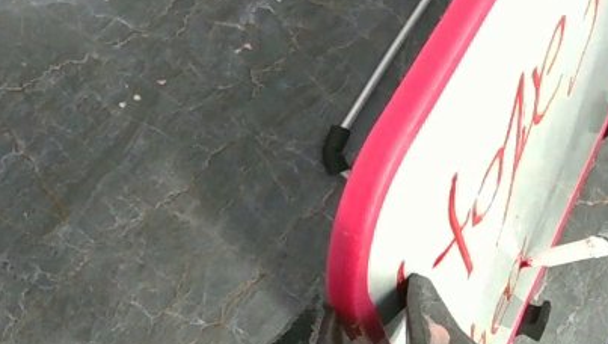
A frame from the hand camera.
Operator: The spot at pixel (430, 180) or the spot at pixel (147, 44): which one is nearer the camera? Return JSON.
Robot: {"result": "spot at pixel (430, 180)"}
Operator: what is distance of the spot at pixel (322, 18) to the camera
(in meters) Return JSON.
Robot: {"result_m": 0.349}
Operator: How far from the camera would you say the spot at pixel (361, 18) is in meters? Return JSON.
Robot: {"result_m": 0.361}
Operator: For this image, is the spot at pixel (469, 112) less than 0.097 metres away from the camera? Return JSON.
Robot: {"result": false}
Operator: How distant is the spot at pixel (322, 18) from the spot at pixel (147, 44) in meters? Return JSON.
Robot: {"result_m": 0.093}
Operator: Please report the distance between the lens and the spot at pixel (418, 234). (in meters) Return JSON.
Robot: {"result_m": 0.135}
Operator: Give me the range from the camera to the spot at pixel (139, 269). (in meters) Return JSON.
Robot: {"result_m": 0.292}
